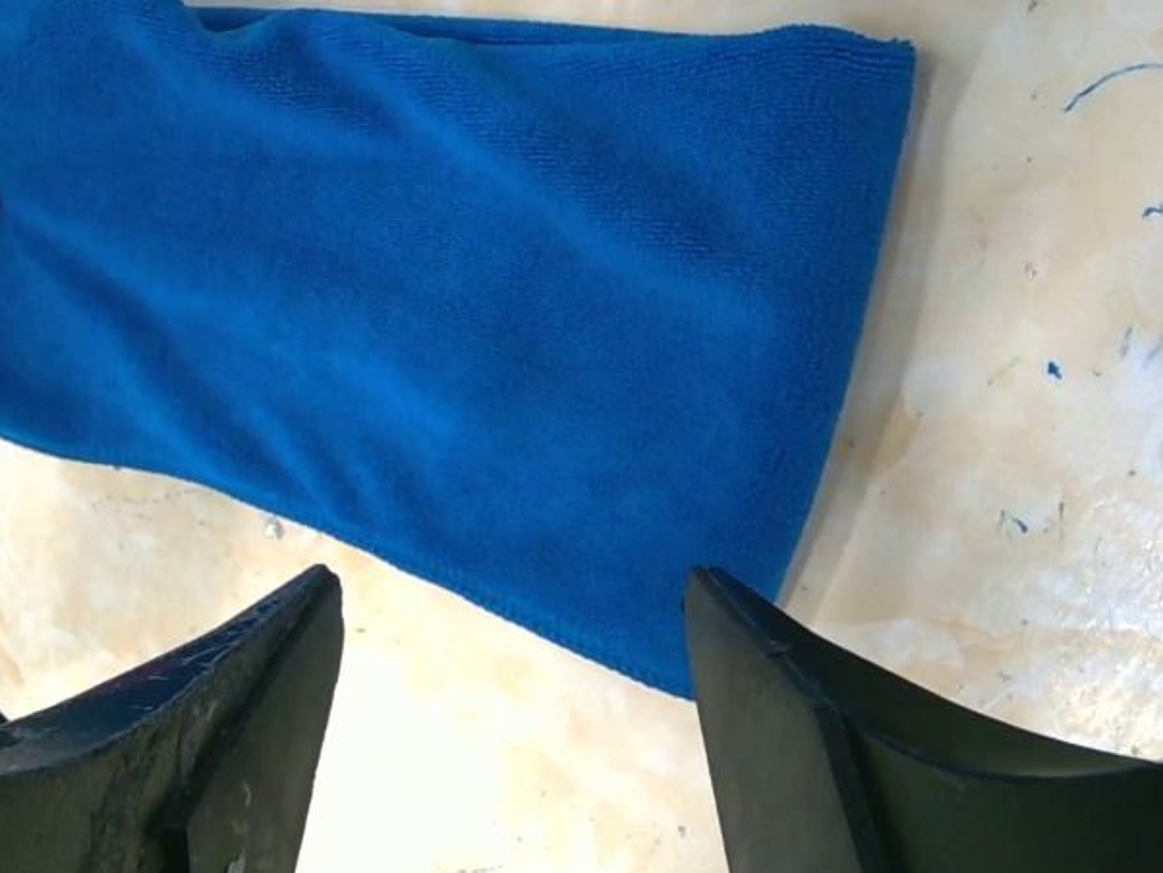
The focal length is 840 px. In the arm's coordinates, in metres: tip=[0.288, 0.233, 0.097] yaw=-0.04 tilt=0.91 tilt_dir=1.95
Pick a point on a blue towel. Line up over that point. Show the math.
Blue towel: at (410, 275)
Spot straight below the gripper: (653, 534)
Error right in the picture ≈ -0.067 m
Error up in the picture ≈ 0.068 m
Picture right, in the arm's axes = (cos(yaw), sin(yaw)) = (cos(-0.04), sin(-0.04)) = (0.999, -0.040)
Picture up, in the arm's axes = (-sin(yaw), cos(yaw)) = (0.040, 0.999)
Move = error right · picture right + error up · picture up = -0.067 · (0.999, -0.040) + 0.068 · (0.040, 0.999) = (-0.064, 0.071) m
New position = tip + move = (0.288, 0.233) + (-0.064, 0.071) = (0.224, 0.304) m
Length of the move = √((-0.064)² + 0.071²) = 0.096 m
Lined up already (within 0.02 m)? 0.096 ≥ 0.02, so no
